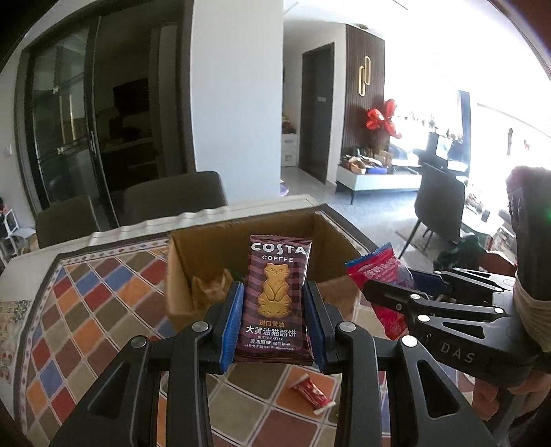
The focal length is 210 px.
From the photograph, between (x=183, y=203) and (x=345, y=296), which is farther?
(x=183, y=203)

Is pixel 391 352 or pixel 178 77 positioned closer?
pixel 391 352

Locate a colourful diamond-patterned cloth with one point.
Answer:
(86, 303)

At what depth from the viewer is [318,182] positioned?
2.978 metres

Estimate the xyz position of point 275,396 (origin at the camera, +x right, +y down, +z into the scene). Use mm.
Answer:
(3, 221, 224)

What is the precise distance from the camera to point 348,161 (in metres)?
2.247

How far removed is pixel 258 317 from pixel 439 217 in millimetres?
1464

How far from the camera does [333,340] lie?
74 millimetres

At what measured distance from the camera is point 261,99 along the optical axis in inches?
45.97

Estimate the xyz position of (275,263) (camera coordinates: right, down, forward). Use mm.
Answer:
(2, 19, 138)

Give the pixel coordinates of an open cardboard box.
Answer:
(179, 275)

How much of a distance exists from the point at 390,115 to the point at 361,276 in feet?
9.603

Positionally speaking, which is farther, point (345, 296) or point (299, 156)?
point (299, 156)

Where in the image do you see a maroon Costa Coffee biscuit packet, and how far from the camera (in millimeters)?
[276, 296], 120 millimeters

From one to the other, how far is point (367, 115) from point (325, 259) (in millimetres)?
2592

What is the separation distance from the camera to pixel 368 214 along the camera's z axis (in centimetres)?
221.0

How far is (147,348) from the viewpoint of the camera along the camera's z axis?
0.205 ft

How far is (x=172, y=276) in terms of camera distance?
22.5cm

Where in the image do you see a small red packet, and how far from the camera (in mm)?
(312, 395), 210 mm

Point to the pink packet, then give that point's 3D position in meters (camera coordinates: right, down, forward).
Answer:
[375,272], at (0.083, 0.031, 0.155)

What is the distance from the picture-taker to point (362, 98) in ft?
6.624

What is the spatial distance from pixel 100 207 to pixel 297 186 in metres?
2.355
